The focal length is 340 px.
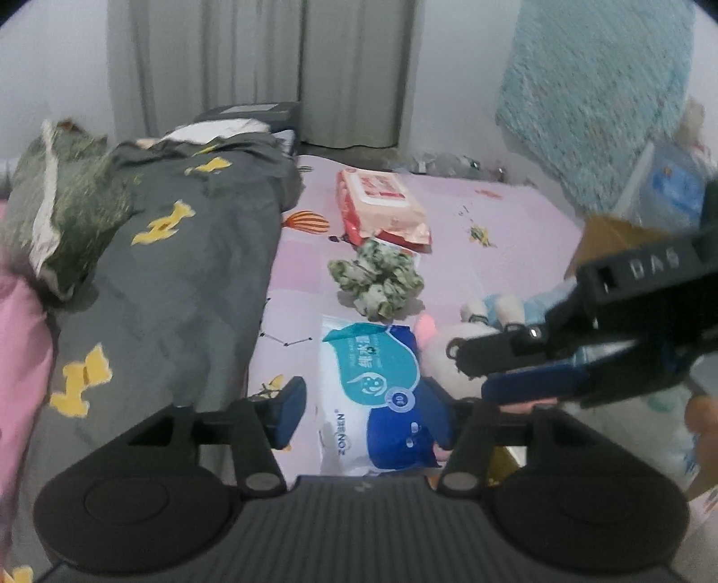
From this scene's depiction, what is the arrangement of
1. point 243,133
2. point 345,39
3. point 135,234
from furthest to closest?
point 345,39
point 243,133
point 135,234

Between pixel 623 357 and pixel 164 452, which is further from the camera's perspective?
pixel 623 357

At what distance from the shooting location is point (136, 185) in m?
0.510

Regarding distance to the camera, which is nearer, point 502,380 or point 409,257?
point 502,380

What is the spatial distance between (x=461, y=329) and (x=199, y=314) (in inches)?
8.54

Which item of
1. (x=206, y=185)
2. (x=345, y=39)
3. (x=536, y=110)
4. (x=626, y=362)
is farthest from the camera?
(x=345, y=39)

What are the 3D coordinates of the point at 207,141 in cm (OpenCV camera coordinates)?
(-31.9, -33.7, 58.0)

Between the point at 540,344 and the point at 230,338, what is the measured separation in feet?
0.763

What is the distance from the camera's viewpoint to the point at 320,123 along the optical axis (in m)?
2.142

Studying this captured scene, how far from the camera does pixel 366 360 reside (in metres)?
0.252

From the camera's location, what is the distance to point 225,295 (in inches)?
11.62

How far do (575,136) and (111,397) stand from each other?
5.819 feet

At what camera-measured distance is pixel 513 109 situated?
63.40 inches

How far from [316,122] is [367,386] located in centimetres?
237.1

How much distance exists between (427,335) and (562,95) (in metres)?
1.679

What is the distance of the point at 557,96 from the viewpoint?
48.35 inches

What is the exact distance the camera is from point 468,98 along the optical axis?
5.813 feet

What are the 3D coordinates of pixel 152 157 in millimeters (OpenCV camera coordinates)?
(-464, -325, 580)

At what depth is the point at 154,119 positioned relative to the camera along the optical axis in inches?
75.05

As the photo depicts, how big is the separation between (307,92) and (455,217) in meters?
2.034

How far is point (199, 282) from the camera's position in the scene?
0.279 metres

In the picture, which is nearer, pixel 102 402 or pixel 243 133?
pixel 102 402

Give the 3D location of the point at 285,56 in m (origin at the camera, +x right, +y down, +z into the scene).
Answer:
(-0.523, -1.688, 1.765)
